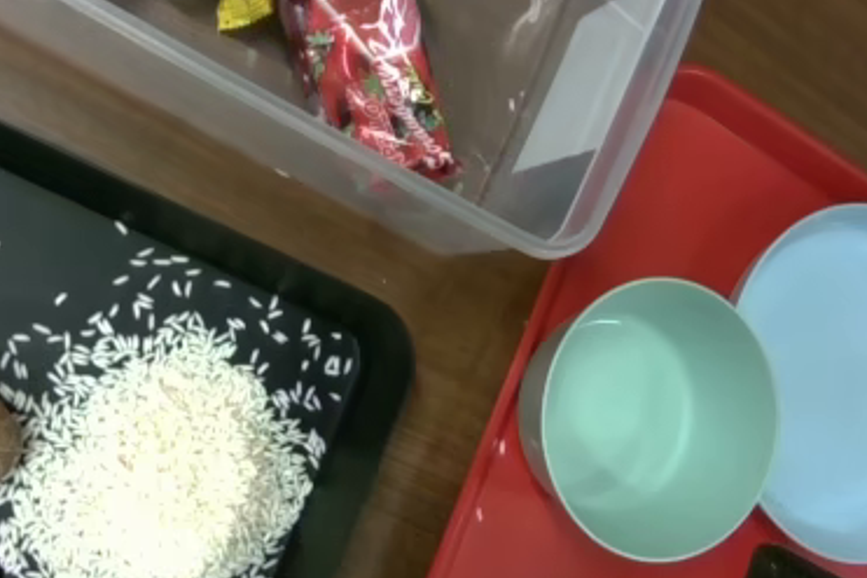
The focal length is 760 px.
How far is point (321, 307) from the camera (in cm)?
31.9
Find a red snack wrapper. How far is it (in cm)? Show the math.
Location: (349, 10)
Opposite edges: (299, 71), (422, 40)
Size in the image = √((422 - 299)² + (71 - 40)²) = 127 px
Real size ≈ 5.1 cm
Distance from the camera = focal length × real size / size in the image = 760 × 5.1 / 127 = 30.5 cm
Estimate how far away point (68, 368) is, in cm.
29.3
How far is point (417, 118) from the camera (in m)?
0.312
